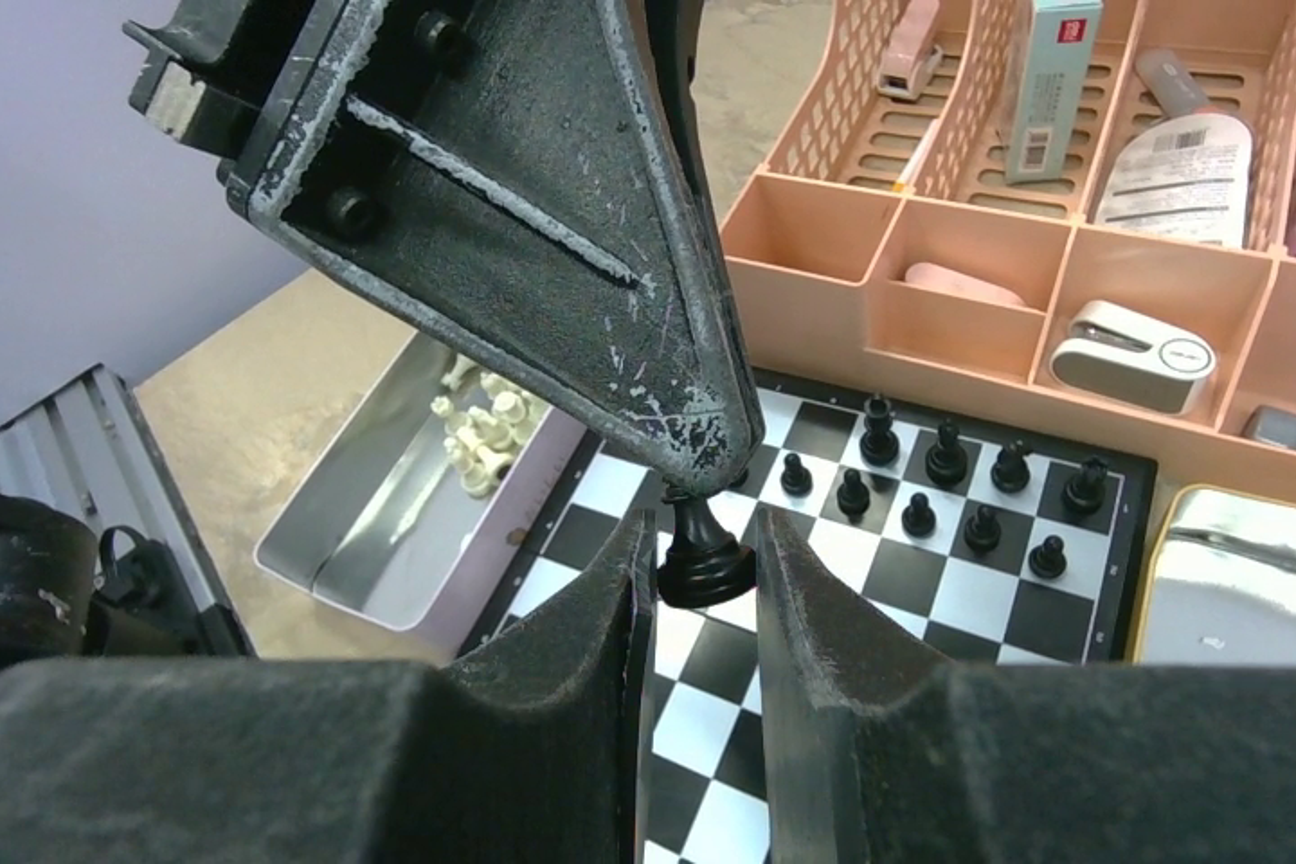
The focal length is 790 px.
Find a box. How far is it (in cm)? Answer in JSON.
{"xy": [1043, 85], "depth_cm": 43.0}
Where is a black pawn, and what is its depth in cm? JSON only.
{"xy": [879, 441], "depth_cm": 38.6}
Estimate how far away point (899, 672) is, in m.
0.074
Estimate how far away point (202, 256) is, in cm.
56.8
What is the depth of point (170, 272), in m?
0.561
